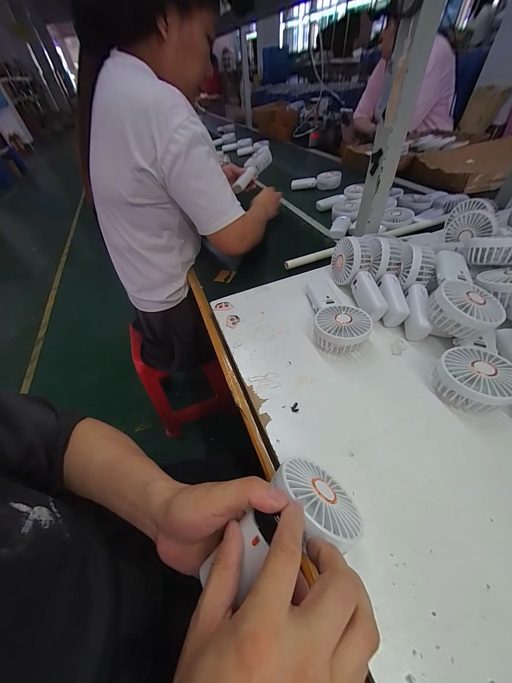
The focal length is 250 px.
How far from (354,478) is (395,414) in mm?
109

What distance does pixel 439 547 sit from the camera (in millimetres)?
238

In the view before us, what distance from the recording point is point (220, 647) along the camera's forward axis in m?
0.114

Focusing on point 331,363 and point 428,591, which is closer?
point 428,591

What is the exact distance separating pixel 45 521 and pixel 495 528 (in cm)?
45.4

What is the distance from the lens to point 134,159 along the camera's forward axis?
19.58 inches

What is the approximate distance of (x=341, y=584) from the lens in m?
0.137

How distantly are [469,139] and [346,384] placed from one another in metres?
1.454

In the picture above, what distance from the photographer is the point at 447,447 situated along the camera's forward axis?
30.5 centimetres

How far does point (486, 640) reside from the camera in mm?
195

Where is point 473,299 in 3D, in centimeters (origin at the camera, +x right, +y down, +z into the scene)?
(29.9, -5.4, 36.6)

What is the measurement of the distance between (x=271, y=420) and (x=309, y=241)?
606mm

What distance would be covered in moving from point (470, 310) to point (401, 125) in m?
0.346

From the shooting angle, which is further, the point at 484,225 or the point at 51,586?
the point at 484,225

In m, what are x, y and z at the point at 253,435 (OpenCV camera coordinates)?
(-0.005, 0.141, 0.348)

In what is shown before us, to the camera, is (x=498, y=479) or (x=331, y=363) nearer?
(x=498, y=479)

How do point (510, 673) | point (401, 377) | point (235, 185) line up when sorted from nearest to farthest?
1. point (510, 673)
2. point (401, 377)
3. point (235, 185)

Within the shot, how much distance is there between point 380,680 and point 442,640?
0.202 ft

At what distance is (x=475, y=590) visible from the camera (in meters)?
0.216

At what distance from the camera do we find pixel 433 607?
0.208 meters

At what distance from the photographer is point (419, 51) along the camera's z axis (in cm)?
40.2

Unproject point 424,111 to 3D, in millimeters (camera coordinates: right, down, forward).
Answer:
(908, -1233, 1507)

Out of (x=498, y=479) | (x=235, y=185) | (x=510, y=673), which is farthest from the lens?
(x=235, y=185)
